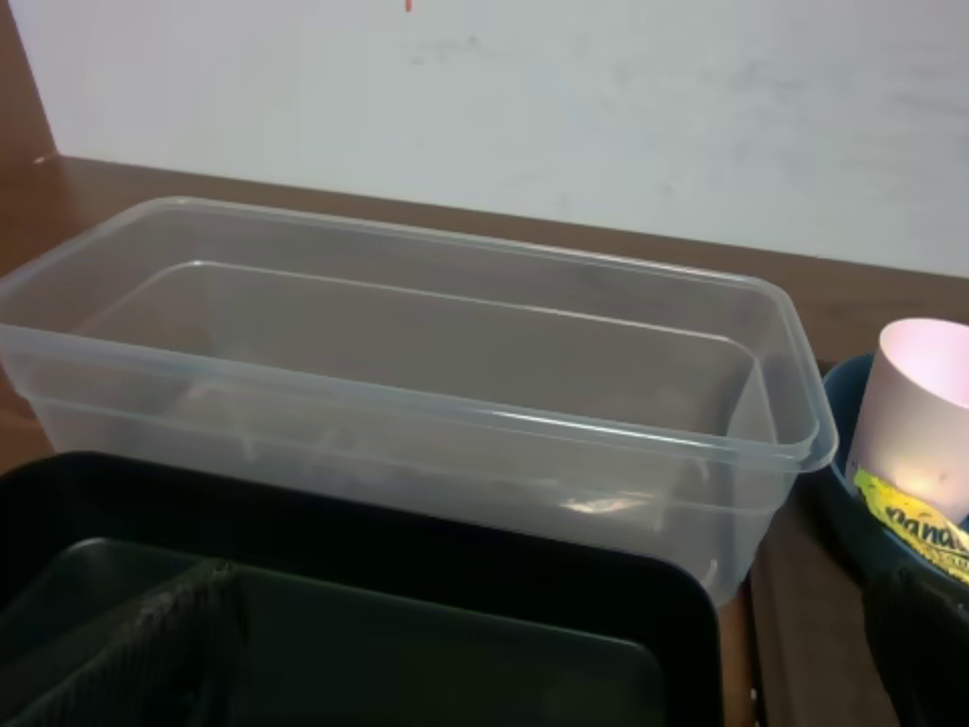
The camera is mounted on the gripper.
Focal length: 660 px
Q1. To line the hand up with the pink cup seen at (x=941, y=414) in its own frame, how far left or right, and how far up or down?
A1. 153mm to the right and 62mm down.

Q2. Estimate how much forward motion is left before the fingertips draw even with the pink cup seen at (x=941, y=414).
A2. 157mm.

